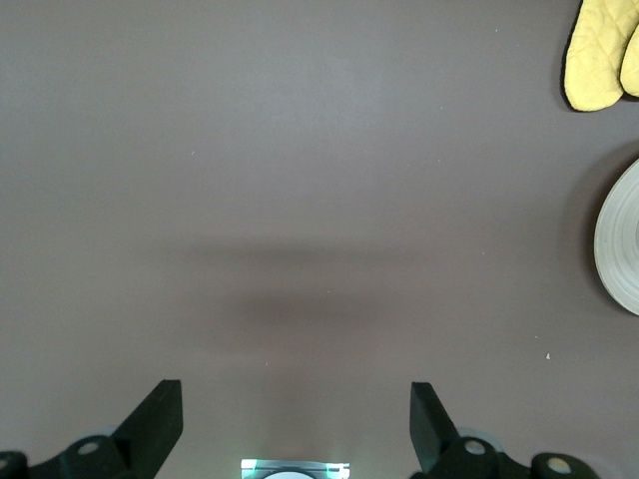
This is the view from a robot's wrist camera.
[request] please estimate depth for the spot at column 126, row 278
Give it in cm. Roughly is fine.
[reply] 61
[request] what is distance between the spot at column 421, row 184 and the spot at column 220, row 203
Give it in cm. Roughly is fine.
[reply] 31
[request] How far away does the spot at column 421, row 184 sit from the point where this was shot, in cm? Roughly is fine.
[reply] 59
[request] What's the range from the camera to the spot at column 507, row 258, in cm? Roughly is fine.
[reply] 62
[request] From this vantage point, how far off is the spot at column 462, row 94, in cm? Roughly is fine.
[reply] 56
